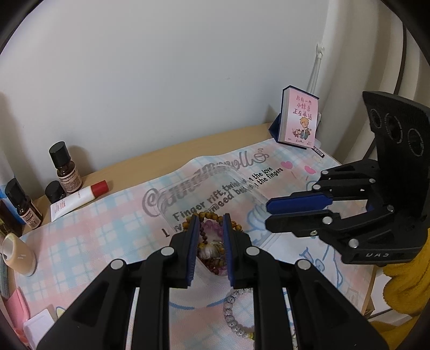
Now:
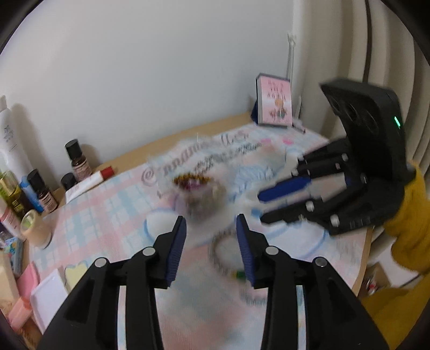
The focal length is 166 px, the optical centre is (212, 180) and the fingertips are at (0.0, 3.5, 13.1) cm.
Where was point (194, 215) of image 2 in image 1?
[204, 263]
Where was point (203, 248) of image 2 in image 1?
[218, 309]
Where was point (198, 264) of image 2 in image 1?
[212, 327]
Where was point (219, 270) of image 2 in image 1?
[237, 333]
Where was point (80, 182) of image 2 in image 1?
[67, 197]
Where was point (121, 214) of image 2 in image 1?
[117, 253]
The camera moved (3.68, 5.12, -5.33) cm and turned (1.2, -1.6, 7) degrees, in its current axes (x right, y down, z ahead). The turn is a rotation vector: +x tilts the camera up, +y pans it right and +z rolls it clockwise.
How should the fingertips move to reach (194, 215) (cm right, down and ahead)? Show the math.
In image 1: (204, 263)
Lens distortion: too large to triangulate
Depth: about 21.5 cm
Right of the camera = (x - centre x) * depth / focal length = (194 - 212) * 21.5 / 166 = -2.3 cm
Down from the camera = (y - centre y) * depth / focal length = (215 - 180) * 21.5 / 166 = 4.5 cm
From the fingertips = (right, down, depth) - fingertips = (-2.3, 4.5, 21.5) - (0.0, 3.5, 13.1) = (-2.3, 1.0, 8.4) cm
Would closing now pinch that exact spot? no
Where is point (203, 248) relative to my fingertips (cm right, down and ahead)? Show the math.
In image 1: (218, 309)
Lens distortion: too large to triangulate
Depth: about 18.1 cm
Right of the camera: about -1.0 cm
Down from the camera: about 7.8 cm
From the fingertips = (right, down, depth) - fingertips = (-1.0, 7.8, 18.1) - (0.0, 3.5, 13.1) = (-1.0, 4.3, 5.0) cm
Would closing now pinch that exact spot? no
